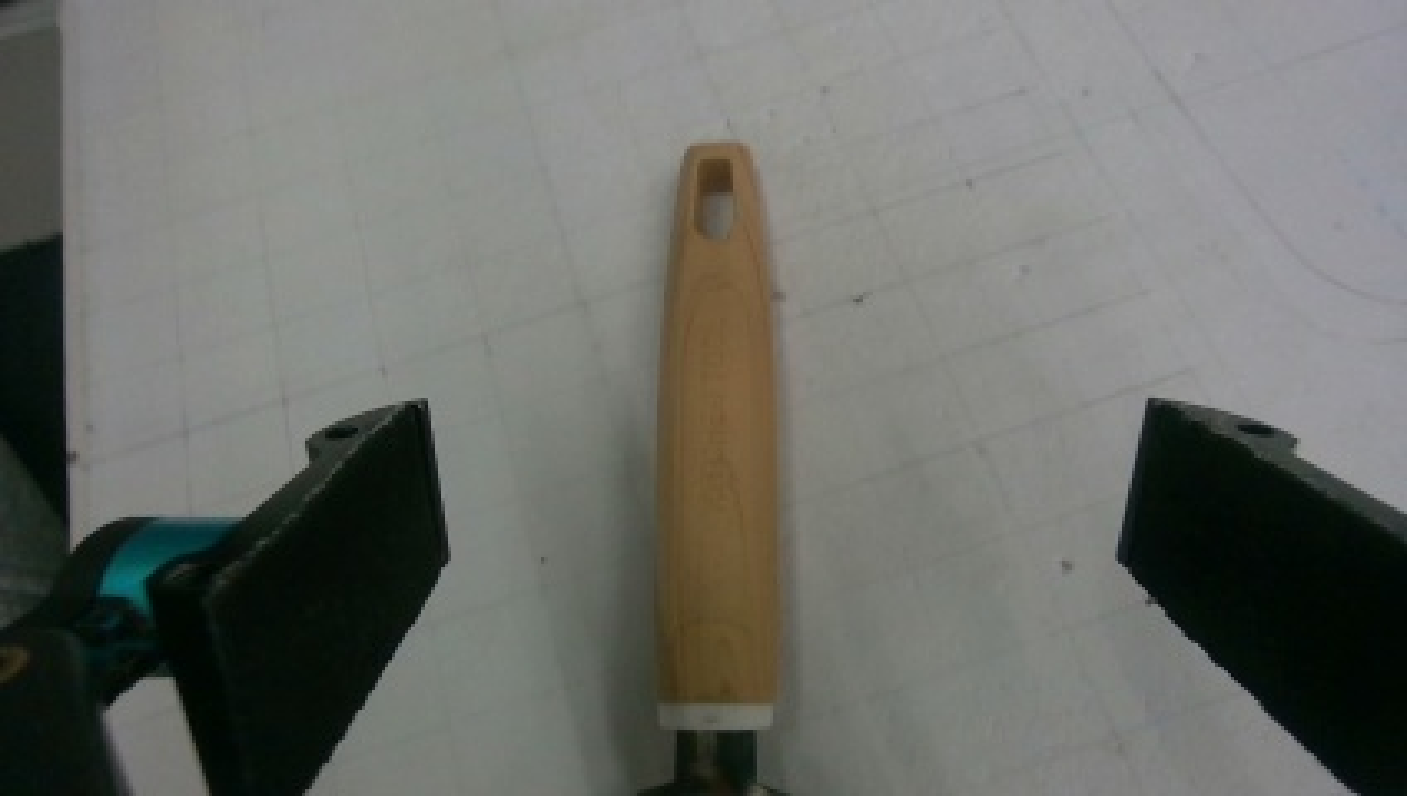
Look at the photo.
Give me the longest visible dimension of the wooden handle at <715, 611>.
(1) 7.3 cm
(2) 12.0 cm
2
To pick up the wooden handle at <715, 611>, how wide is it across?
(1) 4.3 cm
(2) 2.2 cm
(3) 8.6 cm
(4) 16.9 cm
2
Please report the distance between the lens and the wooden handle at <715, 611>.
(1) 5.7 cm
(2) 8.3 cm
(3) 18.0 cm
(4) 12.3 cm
4
